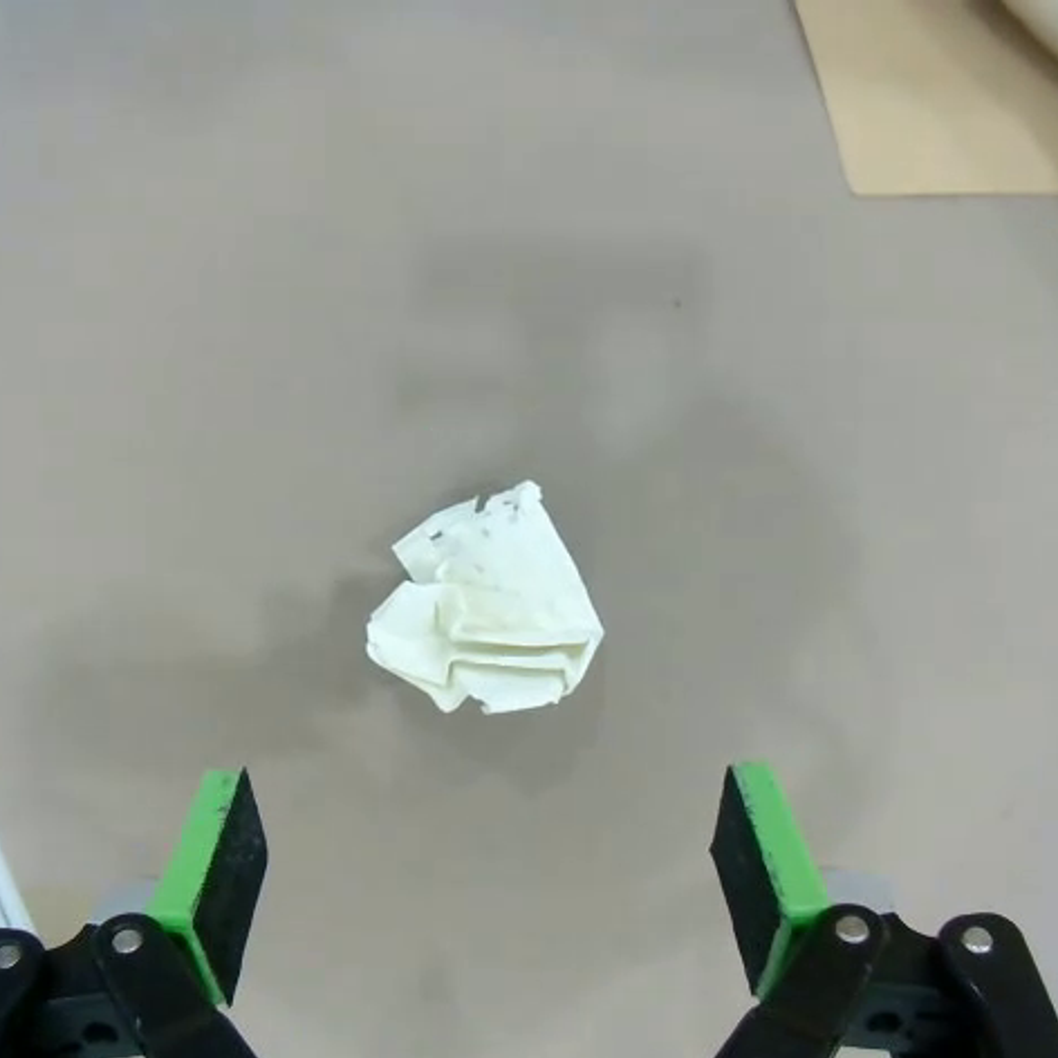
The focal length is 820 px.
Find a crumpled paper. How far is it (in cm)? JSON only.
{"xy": [487, 601], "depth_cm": 21.9}
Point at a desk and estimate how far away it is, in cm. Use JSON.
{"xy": [908, 561], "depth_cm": 22.9}
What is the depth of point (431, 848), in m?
0.248
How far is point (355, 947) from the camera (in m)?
0.255
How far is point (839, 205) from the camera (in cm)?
21.3
